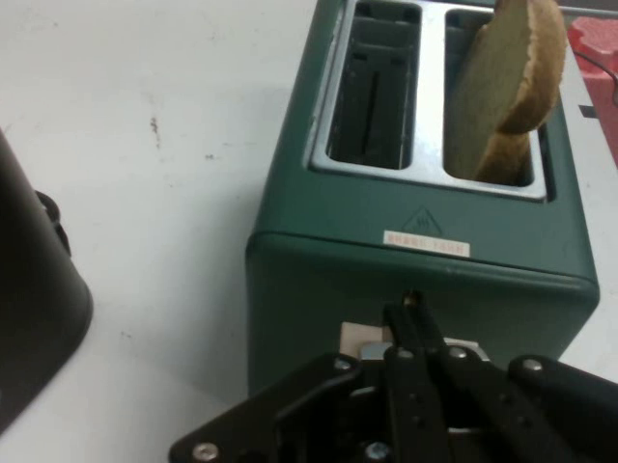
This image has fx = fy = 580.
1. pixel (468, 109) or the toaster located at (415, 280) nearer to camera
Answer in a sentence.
The toaster located at (415, 280) is nearer the lens.
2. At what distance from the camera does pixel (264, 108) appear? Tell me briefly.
Looks like 50.2 cm.
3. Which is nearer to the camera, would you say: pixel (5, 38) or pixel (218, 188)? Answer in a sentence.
Pixel (218, 188) is closer.
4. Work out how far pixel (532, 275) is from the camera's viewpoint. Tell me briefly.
Approximately 20.1 cm.
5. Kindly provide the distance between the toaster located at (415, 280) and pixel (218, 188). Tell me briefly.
Roughly 26.2 cm.
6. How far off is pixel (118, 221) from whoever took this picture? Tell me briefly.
41.1 cm, roughly.
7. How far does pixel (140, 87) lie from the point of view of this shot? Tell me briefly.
Estimated at 51.0 cm.
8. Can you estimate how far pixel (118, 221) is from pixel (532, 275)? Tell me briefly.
Roughly 29.8 cm.
